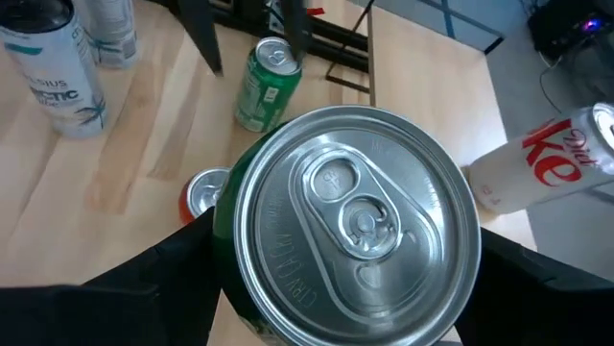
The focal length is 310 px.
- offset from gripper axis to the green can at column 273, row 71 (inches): left 1.8; up 1.5
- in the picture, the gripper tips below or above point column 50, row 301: above
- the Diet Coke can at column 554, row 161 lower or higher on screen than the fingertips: higher
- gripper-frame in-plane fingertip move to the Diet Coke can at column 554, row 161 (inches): right 7.6; down 1.0
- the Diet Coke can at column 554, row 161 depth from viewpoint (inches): 9.9
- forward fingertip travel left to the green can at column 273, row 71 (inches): 10.1
